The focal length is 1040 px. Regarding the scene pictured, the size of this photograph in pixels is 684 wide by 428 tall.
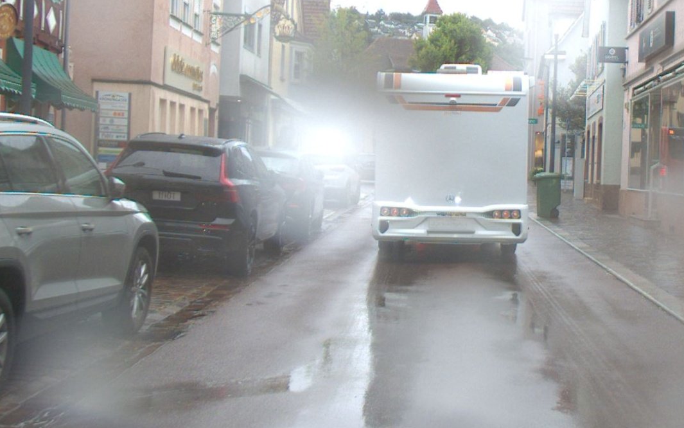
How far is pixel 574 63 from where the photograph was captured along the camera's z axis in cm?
4683

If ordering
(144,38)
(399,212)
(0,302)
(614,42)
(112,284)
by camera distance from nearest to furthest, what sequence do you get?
(0,302) → (112,284) → (399,212) → (144,38) → (614,42)

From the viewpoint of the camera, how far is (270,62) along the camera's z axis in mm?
43915

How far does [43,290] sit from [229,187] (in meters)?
6.12

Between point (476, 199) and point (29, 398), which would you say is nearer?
point (29, 398)

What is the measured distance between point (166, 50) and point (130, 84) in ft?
5.94

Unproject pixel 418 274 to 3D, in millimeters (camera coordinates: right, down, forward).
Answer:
(1071, 801, 14563)

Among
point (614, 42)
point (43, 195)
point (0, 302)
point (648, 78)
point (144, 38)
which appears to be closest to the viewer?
point (0, 302)

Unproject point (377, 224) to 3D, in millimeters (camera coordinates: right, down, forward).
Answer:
(502, 141, 14557)

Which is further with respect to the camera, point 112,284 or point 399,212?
point 399,212

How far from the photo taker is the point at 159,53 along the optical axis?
27.8 metres

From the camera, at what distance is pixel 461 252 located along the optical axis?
14463mm

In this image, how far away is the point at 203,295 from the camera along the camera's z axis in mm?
11787

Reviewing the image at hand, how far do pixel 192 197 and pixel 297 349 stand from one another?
481cm

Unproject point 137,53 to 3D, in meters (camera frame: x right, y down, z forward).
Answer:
(-5.23, -3.96, 27.28)

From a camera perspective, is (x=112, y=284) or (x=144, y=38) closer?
(x=112, y=284)

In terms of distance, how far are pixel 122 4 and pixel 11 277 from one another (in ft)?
72.4

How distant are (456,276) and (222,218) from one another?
135 inches

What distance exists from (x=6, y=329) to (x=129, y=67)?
22083mm

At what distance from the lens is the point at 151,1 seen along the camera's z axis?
1072 inches

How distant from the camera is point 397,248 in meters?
14.6

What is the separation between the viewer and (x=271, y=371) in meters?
7.42

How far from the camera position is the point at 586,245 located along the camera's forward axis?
55.3 feet
